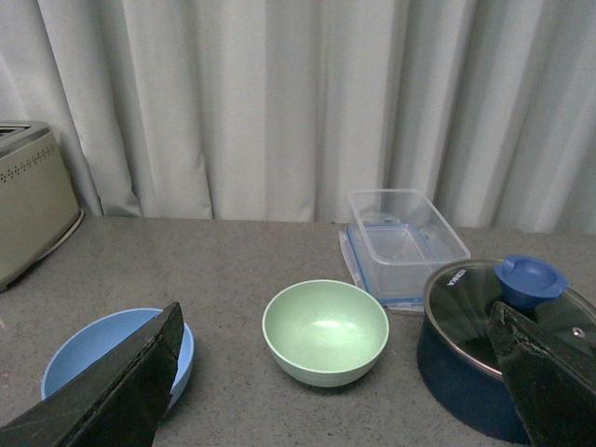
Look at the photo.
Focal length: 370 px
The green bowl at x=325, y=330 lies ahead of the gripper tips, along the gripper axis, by 25 centimetres.
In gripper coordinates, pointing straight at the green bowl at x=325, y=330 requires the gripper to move down.
